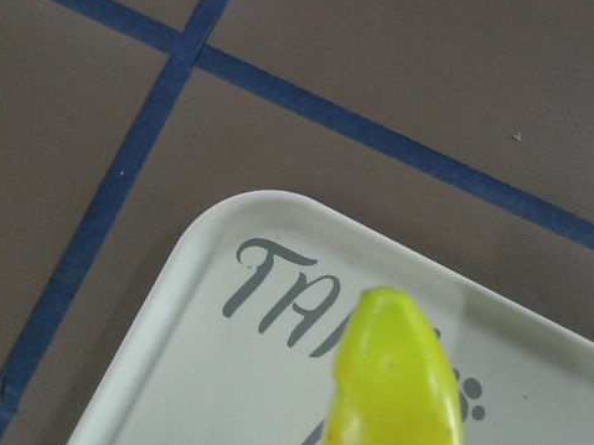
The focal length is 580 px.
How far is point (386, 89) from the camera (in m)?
0.221
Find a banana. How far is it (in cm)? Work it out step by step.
Position in the image: (391, 444)
Edge pixels: (331, 404), (459, 404)
Size in the image = 459 - 331 = 128 px
True size ≈ 2.9 cm
Distance from the camera = focal length × true size / size in the image = 580 × 2.9 / 128 = 13.1 cm
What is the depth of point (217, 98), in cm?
21.2
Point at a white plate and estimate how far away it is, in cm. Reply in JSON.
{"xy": [199, 423], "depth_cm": 19.2}
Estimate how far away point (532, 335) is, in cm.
20.9
